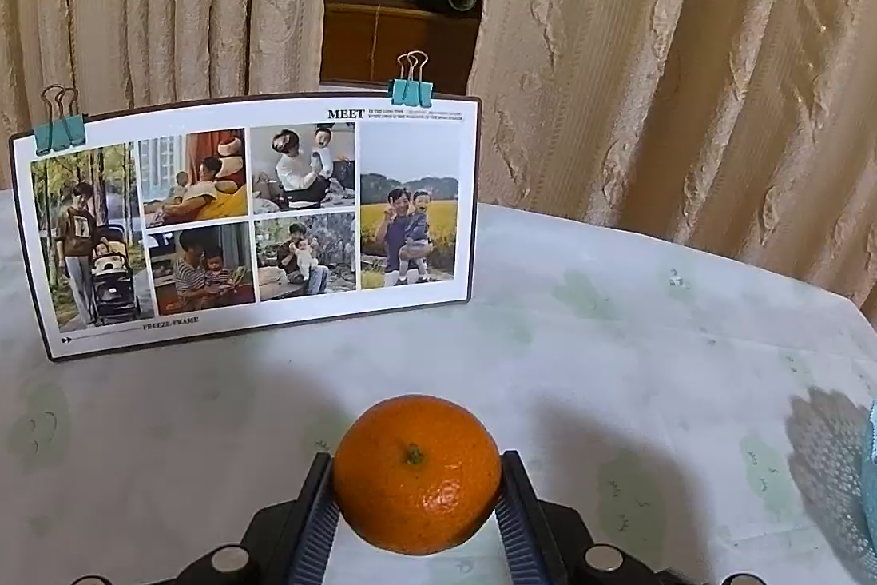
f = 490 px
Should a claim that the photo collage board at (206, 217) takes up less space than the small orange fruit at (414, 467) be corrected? Yes
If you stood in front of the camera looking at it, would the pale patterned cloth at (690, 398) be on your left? Yes
